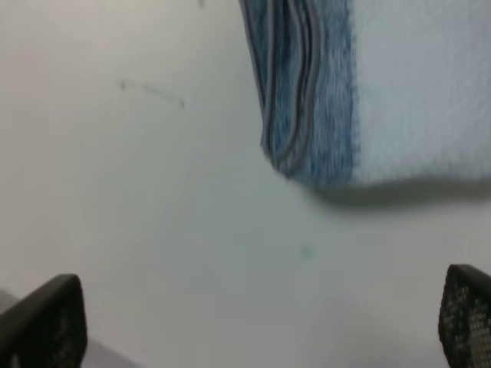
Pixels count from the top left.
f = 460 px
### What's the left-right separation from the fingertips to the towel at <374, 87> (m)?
0.077 meters right

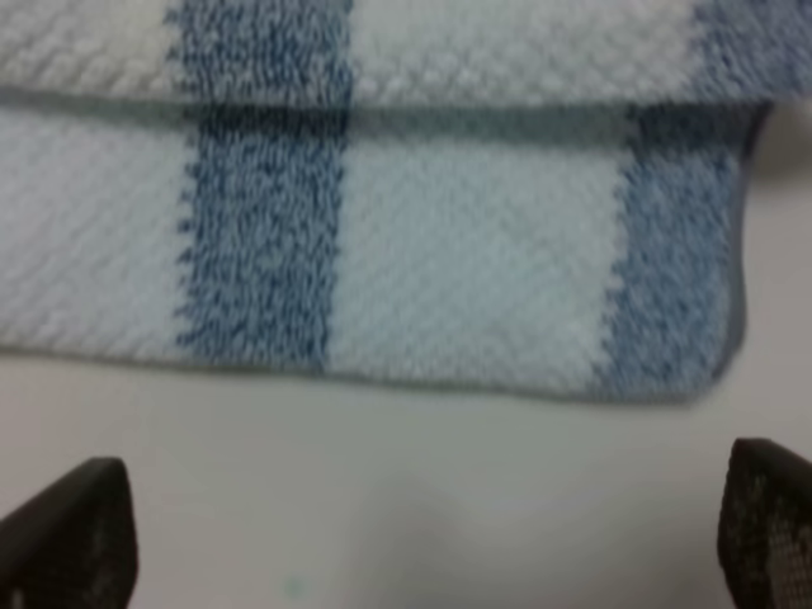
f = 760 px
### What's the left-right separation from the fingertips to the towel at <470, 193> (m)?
0.017 meters right

